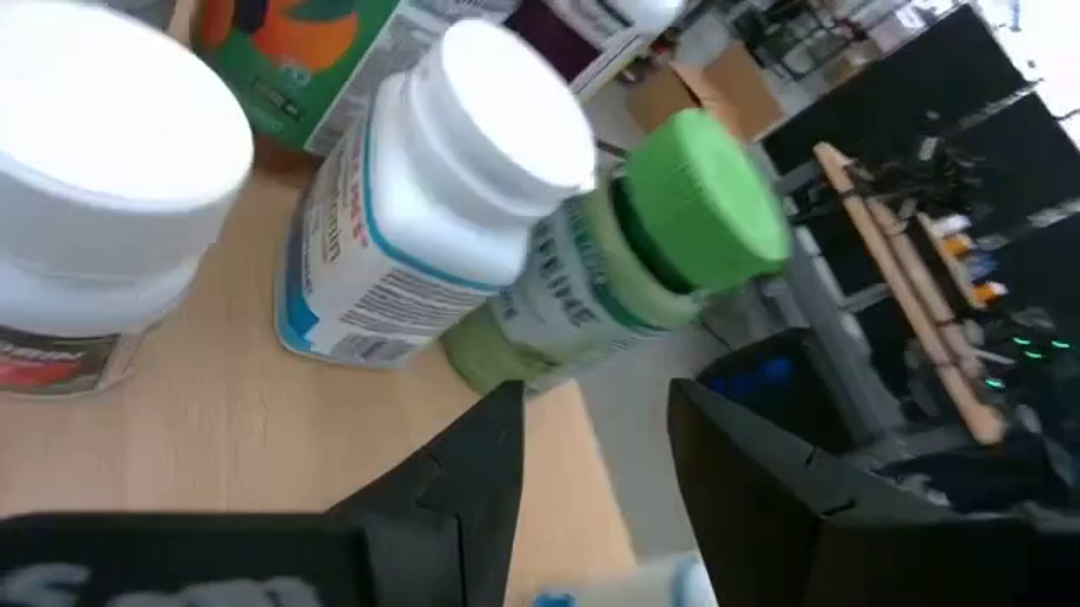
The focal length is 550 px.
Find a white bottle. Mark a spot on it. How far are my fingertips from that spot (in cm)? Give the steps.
Where the fingertips would meet: pixel (595, 400), depth ~ 10.9 cm
White bottle: pixel (459, 166), depth ~ 9.9 cm
Forward = object depth - fingertip depth = 9.9 - 10.9 = -1.0 cm
Right of the fingertips ~ -2.5 cm
Down from the fingertips ~ -4.4 cm
Distance = sqrt(forward**2 + right**2 + down**2) = sqrt((-1.0)**2 + (-2.5)**2 + (-4.4)**2) = 5.2 cm
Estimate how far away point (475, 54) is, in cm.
10.5
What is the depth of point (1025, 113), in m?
2.462
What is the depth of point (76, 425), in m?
0.105
